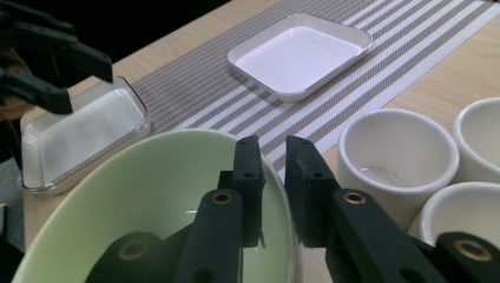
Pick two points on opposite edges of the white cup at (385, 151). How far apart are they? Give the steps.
Real size ≈ 6.1 cm
Opposite edges: (347, 125), (439, 189)
Size in pixels = √((439 - 347)² + (189 - 125)²) = 112 px
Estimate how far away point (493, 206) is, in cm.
12.6
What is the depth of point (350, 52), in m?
0.327
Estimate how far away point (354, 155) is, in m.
0.190
